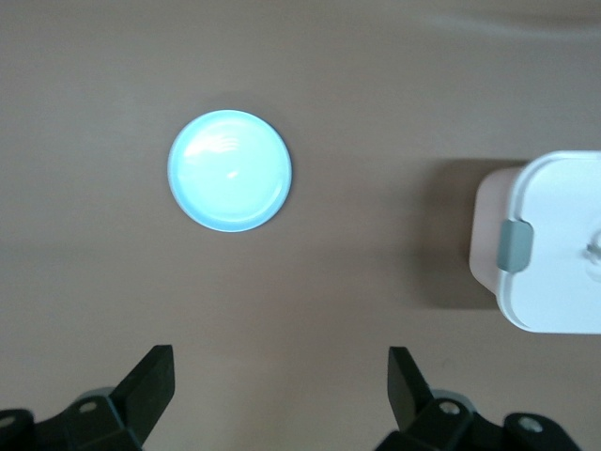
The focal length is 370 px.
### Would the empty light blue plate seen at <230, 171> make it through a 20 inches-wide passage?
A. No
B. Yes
B.

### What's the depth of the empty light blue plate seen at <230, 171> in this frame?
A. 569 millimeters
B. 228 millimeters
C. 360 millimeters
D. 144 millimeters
A.

